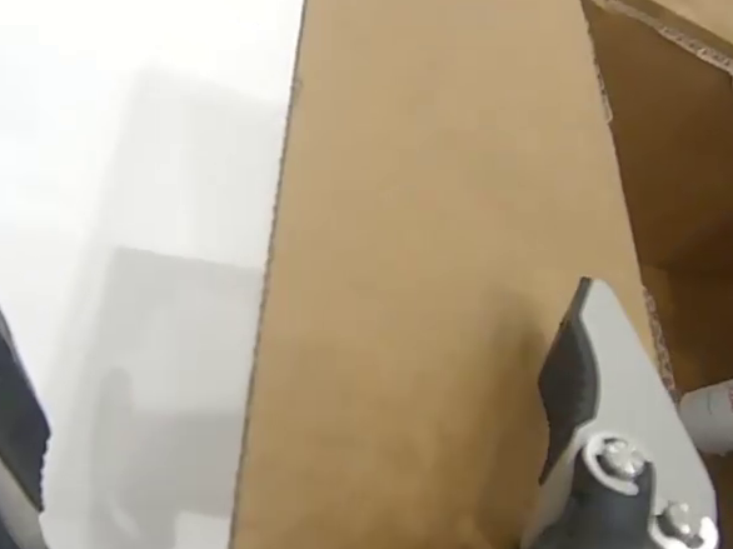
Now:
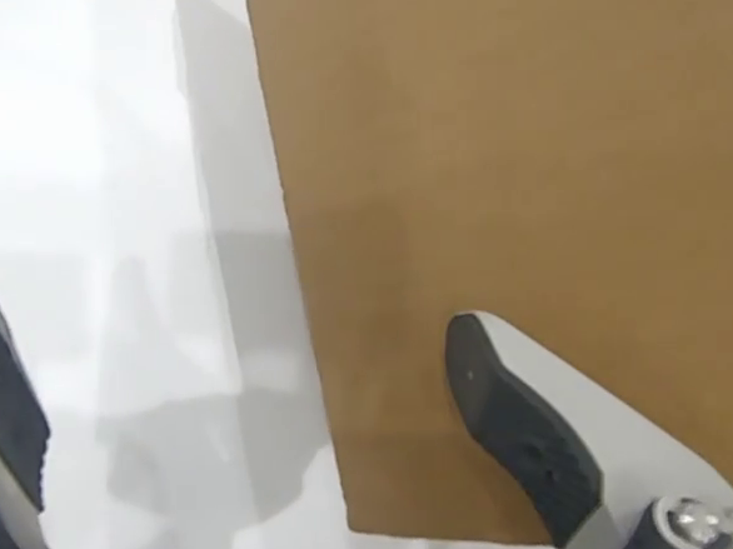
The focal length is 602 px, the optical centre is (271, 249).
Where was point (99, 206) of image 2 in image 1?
[167, 376]
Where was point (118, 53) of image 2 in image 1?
[197, 263]
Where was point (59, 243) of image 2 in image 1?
[133, 400]
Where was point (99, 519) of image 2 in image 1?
out of view
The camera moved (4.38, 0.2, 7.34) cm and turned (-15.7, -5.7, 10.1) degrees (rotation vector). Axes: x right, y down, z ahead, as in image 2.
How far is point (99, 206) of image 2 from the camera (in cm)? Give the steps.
Same point in image 1: (167, 376)
Lens distortion: small
Without the rotation = (167, 376) rotated by (15.7, 5.7, -10.1) degrees = (238, 220)
Shift in x = 238 − 99 = 139 px
Pixels from centre = 238 − 271 = -33 px
Depth = (focal length × move right − pixels from centre × move ahead) ÷ shift = (602 × 4.38 − (-33) × 7.34) ÷ 139 = (2636.76 − (-242.22)) ÷ 139 = 2878.98 ÷ 139 = 20.7 cm
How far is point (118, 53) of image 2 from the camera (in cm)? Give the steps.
Same point in image 1: (197, 263)
Lens distortion: small
Without the rotation = (197, 263) rotated by (15.7, 5.7, -10.1) degrees = (245, 104)
Shift in x = 245 − 118 = 127 px
Pixels from centre = 245 − 271 = -26 px
Depth = (focal length × move right − pixels from centre × move ahead) ÷ shift = (602 × 4.38 − (-26) × 7.34) ÷ 127 = (2636.76 − (-190.84)) ÷ 127 = 2827.6 ÷ 127 = 22.3 cm
